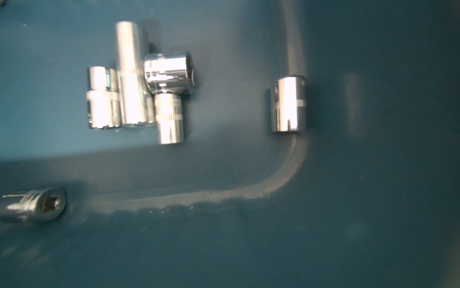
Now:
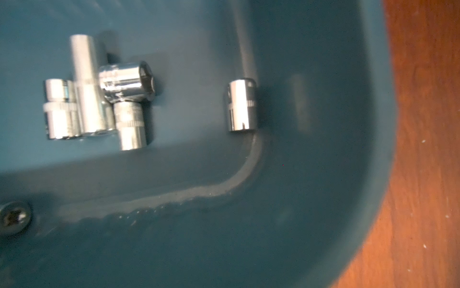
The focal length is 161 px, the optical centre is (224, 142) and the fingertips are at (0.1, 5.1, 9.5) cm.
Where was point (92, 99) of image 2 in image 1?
[135, 89]
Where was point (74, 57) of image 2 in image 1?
[119, 44]
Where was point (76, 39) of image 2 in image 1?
[122, 26]
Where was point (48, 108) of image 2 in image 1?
[91, 97]
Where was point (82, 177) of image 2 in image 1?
[118, 166]
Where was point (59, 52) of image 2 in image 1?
[100, 39]
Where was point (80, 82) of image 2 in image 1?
[124, 71]
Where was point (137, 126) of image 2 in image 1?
[177, 120]
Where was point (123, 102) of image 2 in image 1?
[165, 94]
